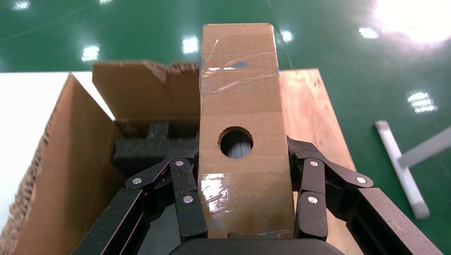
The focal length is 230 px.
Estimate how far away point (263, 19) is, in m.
1.729
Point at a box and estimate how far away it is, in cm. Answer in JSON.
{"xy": [239, 101], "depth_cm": 13.8}
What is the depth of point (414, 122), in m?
1.456
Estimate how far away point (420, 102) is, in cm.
151.5
